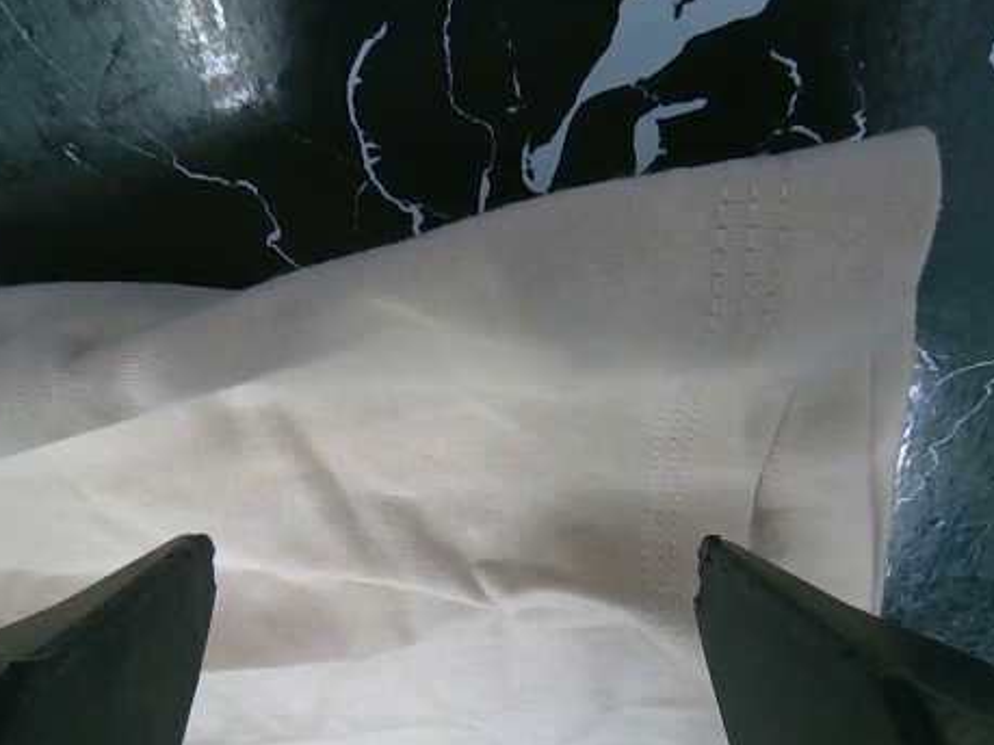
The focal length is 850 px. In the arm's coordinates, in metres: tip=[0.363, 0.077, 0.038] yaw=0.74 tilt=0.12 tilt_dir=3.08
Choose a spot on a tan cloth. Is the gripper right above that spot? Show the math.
Tan cloth: pixel (458, 449)
Where the gripper would land: (459, 460)
Gap right in the image ≈ 0.000 m
Gap up in the image ≈ 0.003 m
Image right, in the arm's axes = (cos(yaw), sin(yaw)) = (cos(0.74), sin(0.74)) = (0.738, 0.674)
Image up, in the arm's axes = (-sin(yaw), cos(yaw)) = (-0.674, 0.738)
Move = gap right * image right + gap up * image up = 0.000 * (0.738, 0.674) + 0.003 * (-0.674, 0.738) = (-0.002, 0.002) m
New position = tip + move = (0.363, 0.077) + (-0.002, 0.002) = (0.361, 0.079) m
Length of the move = sqrt((-0.002)^2 + 0.002^2) = 0.003 m
Lined up (within 0.02 m)? 0.003 < 0.02, so yes
